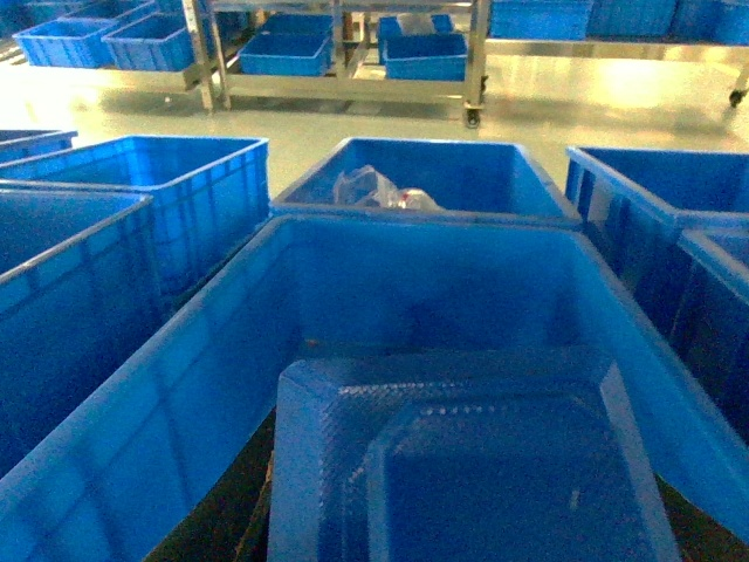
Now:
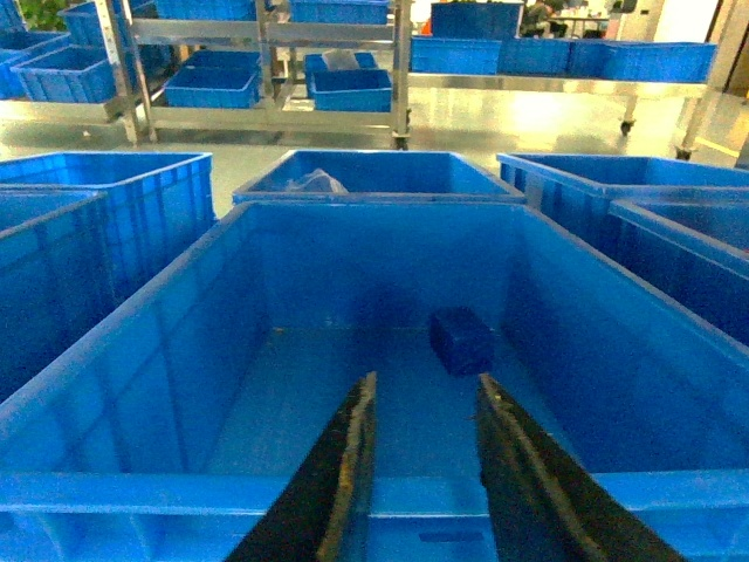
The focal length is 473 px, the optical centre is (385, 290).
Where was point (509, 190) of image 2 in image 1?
[565, 210]
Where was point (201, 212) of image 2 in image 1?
[255, 200]
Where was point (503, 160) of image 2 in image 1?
[573, 156]
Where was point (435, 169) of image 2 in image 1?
[496, 165]
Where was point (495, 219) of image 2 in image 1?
[543, 246]
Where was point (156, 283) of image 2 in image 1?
[159, 339]
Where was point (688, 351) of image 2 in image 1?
[725, 490]
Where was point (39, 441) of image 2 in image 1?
[1, 548]
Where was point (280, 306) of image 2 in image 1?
[313, 319]
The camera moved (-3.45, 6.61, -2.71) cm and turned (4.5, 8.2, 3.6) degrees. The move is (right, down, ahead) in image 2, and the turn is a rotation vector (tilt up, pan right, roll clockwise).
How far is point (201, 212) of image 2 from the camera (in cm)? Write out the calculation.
Same point in image 1: (255, 200)
Lens distortion: small
With the camera's turn undone = (255, 200) rotated by (-4.5, -8.2, -3.6) degrees = (176, 245)
Shift in y = 245 - 212 = 33 px
Pixels from centre = 245 - 290 = -45 px
Depth = (focal length · move down - pixels from centre · move ahead) / shift = (473 · 6.61 - (-45) · (-2.71)) / 33 = (3126.53 - 121.95) / 33 = 3004.58 / 33 = 91.0 cm
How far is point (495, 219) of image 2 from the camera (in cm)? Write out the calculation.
Same point in image 1: (543, 246)
Lens distortion: small
With the camera's turn undone = (543, 246) rotated by (-4.5, -8.2, -3.6) degrees = (468, 277)
Shift in y = 277 - 219 = 58 px
Pixels from centre = 277 - 290 = -13 px
Depth = (focal length · move down - pixels from centre · move ahead) / shift = (473 · 6.61 - (-13) · (-2.71)) / 58 = (3126.53 - 35.23) / 58 = 3091.3 / 58 = 53.3 cm
